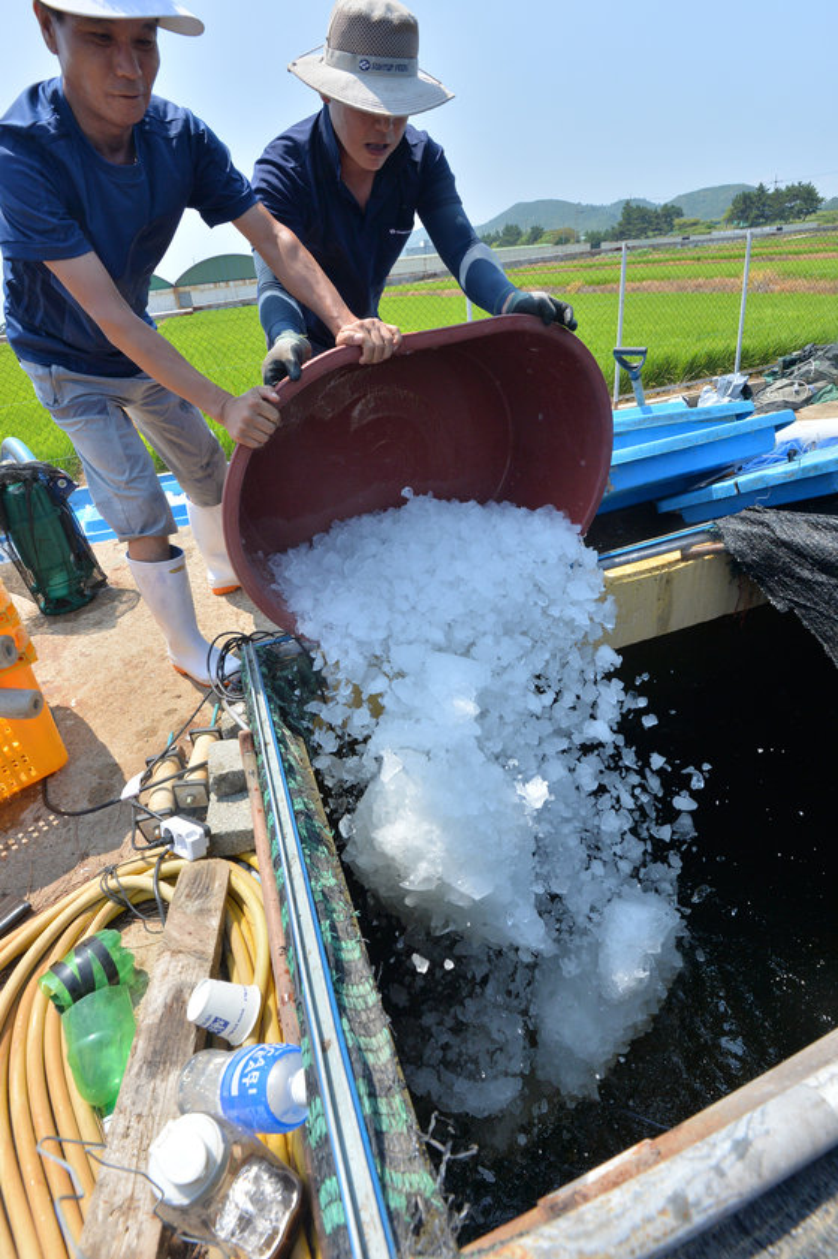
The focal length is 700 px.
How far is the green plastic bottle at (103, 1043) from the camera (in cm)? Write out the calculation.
Edge pixels: (93, 992), (110, 1115)
True size ≈ 26.8 cm
Size in pixels = sqrt((110 - 93)^2 + (1115 - 992)^2) = 124 px
Distance = focal length * true size / size in pixels = 700 * 26.8 / 124 = 151.3 cm
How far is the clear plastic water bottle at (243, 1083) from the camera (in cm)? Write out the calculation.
Edge pixels: (178, 1089), (306, 1089)
True size ≈ 19.6 cm
Size in pixels = 306 - 178 = 128 px
Distance = focal length * true size / size in pixels = 700 * 19.6 / 128 = 107.2 cm
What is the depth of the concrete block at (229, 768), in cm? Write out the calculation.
Edge pixels: (219, 740), (228, 797)
True size ≈ 16.2 cm
Size in pixels = sqrt((228 - 219)^2 + (797 - 740)^2) = 58 px
Distance = focal length * true size / size in pixels = 700 * 16.2 / 58 = 195.5 cm
